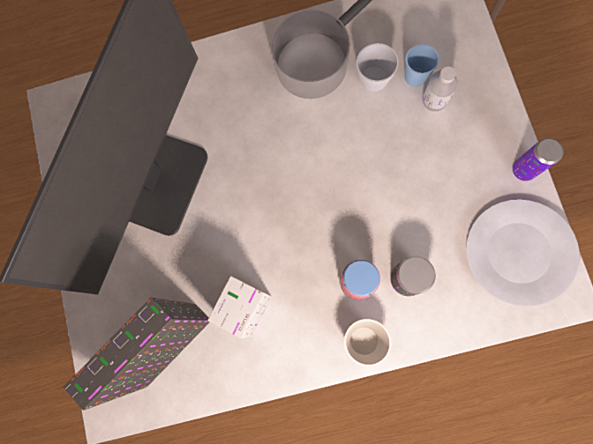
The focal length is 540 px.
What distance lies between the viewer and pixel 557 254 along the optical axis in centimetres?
115.8

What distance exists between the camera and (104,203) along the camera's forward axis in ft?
3.244

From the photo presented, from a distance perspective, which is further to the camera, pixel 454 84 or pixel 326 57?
pixel 326 57

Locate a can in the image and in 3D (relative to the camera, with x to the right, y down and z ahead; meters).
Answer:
[413, 276], at (0.225, 0.105, 1.061)

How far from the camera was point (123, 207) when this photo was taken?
1.072 m

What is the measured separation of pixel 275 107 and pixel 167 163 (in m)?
0.283

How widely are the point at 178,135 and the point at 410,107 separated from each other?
536 mm

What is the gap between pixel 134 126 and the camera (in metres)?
1.000

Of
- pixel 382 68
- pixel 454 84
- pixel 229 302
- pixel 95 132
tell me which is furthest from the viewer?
pixel 382 68

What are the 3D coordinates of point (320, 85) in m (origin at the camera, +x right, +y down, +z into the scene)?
(0.052, -0.299, 1.184)

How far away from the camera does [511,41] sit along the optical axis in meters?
2.062

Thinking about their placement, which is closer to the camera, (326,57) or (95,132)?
(95,132)

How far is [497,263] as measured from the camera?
1163mm

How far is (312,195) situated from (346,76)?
29.3 centimetres

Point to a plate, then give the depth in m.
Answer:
(522, 253), 1.164 m

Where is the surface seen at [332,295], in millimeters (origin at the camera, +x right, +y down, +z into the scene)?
(76, 159, 1169)

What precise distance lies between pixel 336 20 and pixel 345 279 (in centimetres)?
57.1

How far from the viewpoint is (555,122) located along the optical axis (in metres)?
1.998

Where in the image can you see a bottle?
[440, 89]

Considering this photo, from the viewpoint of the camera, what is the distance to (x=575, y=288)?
1150 mm
